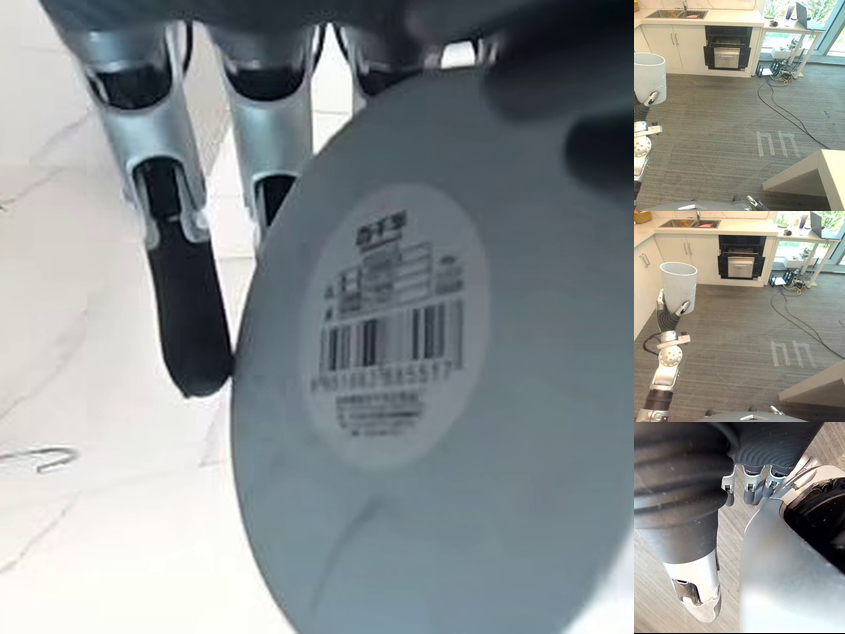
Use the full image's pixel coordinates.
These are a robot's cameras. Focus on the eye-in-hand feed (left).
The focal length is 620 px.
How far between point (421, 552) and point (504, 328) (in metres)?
0.031

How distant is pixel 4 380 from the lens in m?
1.359

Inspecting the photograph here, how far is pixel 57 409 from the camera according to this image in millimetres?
1383

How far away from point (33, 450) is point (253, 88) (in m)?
1.380

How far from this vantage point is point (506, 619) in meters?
0.070

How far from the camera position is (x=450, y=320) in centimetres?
7.9

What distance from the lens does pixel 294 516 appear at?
103 millimetres

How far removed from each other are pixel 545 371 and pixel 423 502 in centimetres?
2.5

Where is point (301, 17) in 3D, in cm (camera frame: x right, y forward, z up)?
(-0.2, 7.7, 3.7)

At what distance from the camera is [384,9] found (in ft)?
0.244

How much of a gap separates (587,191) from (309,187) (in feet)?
0.176

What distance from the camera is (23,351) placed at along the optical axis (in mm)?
1388

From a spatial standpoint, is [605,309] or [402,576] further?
[402,576]

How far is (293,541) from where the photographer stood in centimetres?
10.3

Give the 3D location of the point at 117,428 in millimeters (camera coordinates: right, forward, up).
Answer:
(-431, 1425, -239)

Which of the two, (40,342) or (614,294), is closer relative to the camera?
(614,294)

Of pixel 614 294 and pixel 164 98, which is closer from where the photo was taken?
pixel 614 294

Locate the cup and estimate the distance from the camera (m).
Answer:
(456, 402), 0.078 m
